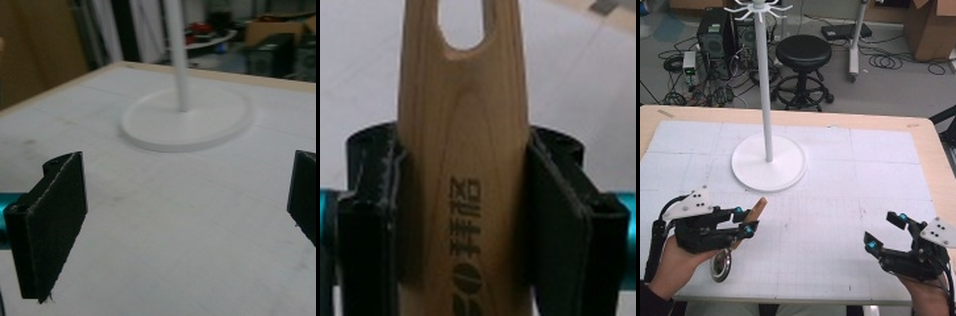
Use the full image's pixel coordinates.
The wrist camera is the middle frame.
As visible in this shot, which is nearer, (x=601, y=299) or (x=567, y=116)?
(x=601, y=299)

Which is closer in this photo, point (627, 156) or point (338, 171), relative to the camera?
point (338, 171)

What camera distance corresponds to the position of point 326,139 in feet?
0.992

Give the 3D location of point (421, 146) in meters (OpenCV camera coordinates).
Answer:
(-0.008, -0.002, 0.079)

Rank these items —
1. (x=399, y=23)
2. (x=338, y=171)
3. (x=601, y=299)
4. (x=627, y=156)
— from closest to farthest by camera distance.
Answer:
(x=601, y=299) → (x=338, y=171) → (x=627, y=156) → (x=399, y=23)

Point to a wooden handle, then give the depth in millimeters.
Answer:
(461, 156), 78 millimeters

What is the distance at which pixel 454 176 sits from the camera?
7.9 cm

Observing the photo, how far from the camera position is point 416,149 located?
0.260ft

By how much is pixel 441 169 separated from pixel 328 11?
370 millimetres

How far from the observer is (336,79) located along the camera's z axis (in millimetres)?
348

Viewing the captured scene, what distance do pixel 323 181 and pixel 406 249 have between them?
0.206 m

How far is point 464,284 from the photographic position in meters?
0.082

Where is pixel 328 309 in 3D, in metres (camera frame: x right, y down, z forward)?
(-0.017, 0.017, 0.060)

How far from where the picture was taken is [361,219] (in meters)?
0.070

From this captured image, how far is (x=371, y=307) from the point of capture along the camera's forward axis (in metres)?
0.073

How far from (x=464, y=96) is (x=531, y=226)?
0.92 inches

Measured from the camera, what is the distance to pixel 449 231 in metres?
0.081
